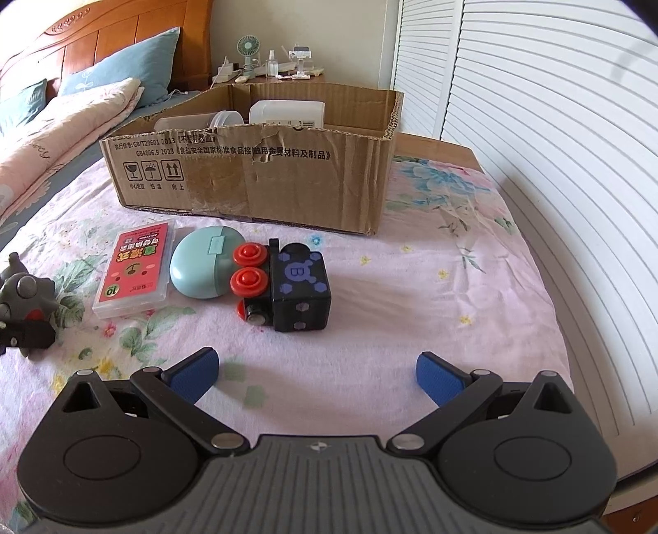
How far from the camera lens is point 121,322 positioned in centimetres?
16.4

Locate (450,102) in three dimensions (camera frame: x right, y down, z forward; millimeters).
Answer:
(322, -434, 601)

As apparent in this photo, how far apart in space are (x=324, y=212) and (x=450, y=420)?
6.79 inches

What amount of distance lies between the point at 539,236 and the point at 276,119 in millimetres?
383

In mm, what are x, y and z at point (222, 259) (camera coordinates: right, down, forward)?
(-57, -13, 176)

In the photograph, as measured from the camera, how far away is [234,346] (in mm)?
159

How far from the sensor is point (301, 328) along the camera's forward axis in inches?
6.45

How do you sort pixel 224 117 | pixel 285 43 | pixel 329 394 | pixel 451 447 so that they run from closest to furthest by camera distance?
pixel 451 447, pixel 329 394, pixel 224 117, pixel 285 43

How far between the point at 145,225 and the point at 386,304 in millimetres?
195

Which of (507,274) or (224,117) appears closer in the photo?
(507,274)

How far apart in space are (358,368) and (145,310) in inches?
5.24

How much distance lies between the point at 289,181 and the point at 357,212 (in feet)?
0.166

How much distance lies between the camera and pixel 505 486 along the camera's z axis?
0.035m

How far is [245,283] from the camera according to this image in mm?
152

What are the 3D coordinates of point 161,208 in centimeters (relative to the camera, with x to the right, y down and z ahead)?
(-14.1, -6.6, 24.6)

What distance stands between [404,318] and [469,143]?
555mm

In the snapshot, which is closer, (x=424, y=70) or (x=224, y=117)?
(x=224, y=117)

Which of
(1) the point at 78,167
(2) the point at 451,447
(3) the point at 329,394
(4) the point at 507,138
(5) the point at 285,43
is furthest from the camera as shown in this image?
(5) the point at 285,43

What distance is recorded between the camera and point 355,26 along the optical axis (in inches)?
41.35

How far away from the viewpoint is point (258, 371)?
149 millimetres

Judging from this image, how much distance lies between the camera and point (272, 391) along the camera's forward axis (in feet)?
0.463

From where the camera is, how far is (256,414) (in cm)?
13.2

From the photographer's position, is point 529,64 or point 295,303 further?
point 529,64
